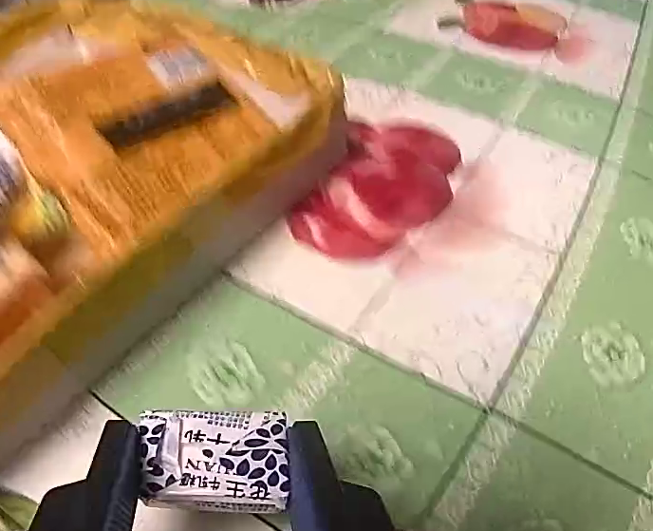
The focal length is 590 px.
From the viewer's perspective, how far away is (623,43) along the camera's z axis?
0.316 metres

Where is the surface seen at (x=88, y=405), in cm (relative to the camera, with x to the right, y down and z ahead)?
(-6.7, 4.0, 15.5)

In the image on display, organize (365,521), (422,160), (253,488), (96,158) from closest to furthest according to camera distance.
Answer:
(365,521) → (253,488) → (96,158) → (422,160)

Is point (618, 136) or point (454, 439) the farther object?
point (618, 136)

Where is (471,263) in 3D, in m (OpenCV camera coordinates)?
(0.049, -0.001, 0.192)

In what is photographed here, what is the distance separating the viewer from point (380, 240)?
19.9cm

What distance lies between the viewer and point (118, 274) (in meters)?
0.143

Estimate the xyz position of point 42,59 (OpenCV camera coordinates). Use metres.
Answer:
(-0.148, -0.114, 0.275)

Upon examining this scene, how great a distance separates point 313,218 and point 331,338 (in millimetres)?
53

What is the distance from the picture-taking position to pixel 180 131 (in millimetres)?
179

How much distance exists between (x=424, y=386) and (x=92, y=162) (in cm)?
11.3

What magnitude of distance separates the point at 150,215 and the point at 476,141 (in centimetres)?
14.5

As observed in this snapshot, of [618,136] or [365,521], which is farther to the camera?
[618,136]

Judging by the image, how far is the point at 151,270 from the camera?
155 mm

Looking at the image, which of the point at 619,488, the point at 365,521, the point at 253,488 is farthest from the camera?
the point at 619,488

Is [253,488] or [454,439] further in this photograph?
[454,439]

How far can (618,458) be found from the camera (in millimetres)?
142

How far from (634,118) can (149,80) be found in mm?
225

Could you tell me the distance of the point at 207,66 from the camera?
0.203m

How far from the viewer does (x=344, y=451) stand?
0.147 m

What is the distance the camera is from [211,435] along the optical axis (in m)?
0.115

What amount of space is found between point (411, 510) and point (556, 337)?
7.1cm

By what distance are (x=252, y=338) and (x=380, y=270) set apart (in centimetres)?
4.8
